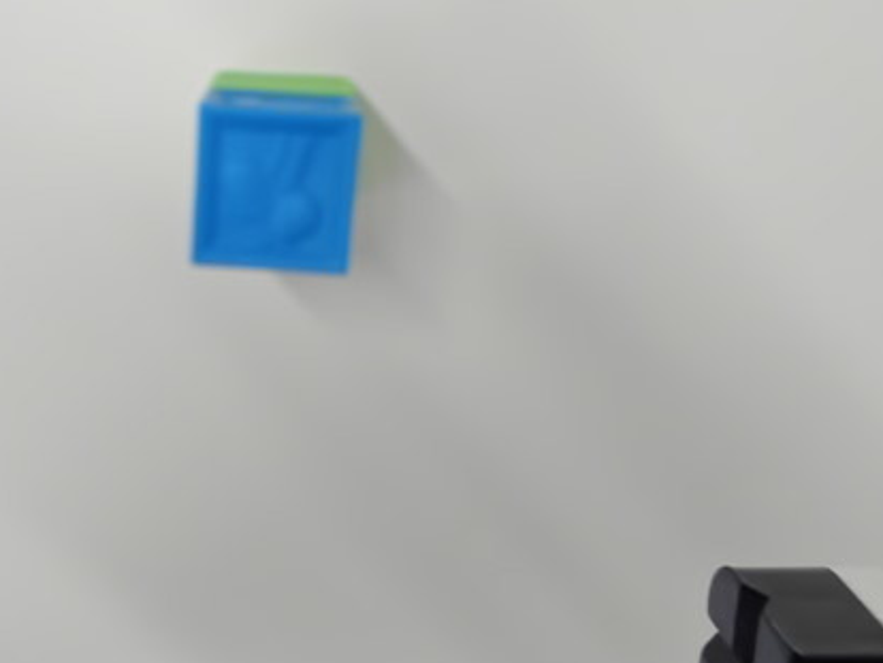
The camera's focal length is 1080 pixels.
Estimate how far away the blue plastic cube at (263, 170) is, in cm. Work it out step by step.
Real size ~ 5.1 cm
Endpoints: (199, 166), (354, 178)
Apparent size = sqrt((354 - 199)**2 + (178 - 166)**2) = 155 px
Distance = focal length * real size / apparent size = 1080 * 5.1 / 155 = 35.5 cm
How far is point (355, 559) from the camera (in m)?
0.51
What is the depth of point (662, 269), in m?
0.47
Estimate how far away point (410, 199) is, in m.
0.46
